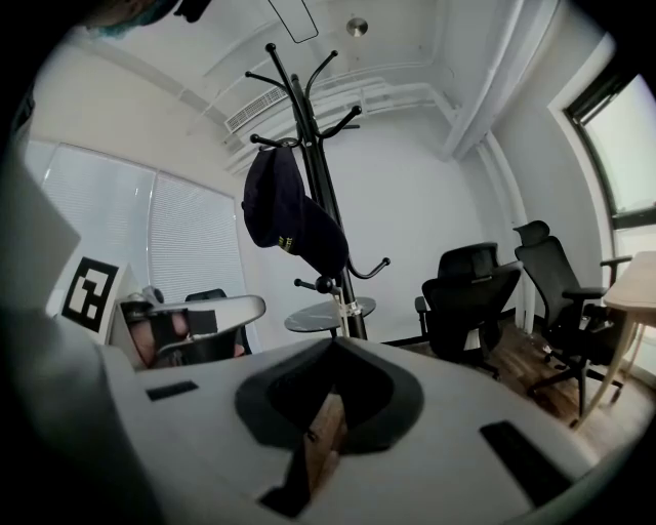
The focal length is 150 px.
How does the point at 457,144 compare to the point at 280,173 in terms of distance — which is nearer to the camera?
the point at 280,173

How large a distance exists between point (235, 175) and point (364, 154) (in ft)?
6.295

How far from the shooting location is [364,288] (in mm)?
1672

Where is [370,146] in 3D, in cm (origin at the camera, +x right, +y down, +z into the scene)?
(50.2, -146.3, 167.8)

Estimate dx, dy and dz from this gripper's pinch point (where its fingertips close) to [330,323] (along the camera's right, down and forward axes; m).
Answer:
(0.004, 0.359, 0.872)

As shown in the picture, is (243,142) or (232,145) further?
(232,145)

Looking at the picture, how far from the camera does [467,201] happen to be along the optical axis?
134.1 centimetres

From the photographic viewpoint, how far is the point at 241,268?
190.8 centimetres

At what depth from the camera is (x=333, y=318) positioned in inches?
41.85

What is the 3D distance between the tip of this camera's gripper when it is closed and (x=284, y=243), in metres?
0.171

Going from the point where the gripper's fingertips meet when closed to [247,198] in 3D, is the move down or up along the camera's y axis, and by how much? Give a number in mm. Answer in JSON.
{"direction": "up", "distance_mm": 160}

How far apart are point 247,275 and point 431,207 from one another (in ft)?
7.897

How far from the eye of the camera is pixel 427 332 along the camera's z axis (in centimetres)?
105.8

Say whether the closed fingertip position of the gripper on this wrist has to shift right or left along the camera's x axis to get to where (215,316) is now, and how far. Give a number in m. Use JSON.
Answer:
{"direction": "left", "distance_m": 0.088}

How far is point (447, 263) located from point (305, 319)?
3.413 feet

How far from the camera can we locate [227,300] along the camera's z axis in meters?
0.120

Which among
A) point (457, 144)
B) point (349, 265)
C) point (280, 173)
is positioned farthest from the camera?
point (457, 144)

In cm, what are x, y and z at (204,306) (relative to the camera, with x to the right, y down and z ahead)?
(-10.3, 3.7, 10.3)

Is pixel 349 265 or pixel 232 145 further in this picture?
pixel 232 145

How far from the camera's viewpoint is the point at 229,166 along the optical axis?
1804 mm

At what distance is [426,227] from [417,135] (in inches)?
48.35

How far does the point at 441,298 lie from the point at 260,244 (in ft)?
2.728

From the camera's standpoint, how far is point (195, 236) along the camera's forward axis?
1.368m

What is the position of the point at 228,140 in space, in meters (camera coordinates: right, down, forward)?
(-1.598, -1.865, 1.781)

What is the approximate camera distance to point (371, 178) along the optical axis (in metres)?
1.668

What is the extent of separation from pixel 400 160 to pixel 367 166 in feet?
1.323

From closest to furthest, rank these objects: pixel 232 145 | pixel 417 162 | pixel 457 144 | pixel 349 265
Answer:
pixel 349 265
pixel 457 144
pixel 417 162
pixel 232 145
